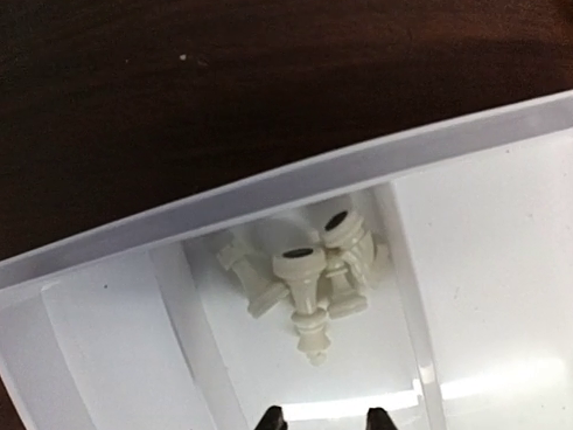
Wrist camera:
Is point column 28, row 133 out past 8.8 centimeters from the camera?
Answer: yes
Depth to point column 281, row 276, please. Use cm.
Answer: 14.2 centimeters
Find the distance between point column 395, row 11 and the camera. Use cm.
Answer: 14.7 centimeters
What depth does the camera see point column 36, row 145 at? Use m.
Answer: 0.159 meters
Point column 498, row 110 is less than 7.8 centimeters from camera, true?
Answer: no
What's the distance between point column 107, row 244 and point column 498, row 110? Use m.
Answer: 0.130 meters
